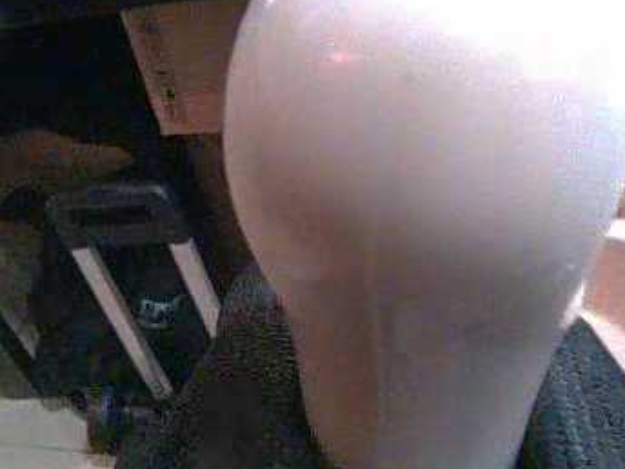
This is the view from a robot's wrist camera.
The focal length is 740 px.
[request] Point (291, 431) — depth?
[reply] Maybe 65mm.
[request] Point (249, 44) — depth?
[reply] Maybe 63mm.
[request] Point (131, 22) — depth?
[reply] Maybe 810mm.
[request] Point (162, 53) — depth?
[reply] Maybe 828mm.
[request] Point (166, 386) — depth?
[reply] Maybe 1028mm.
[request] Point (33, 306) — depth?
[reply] Maybe 1157mm.
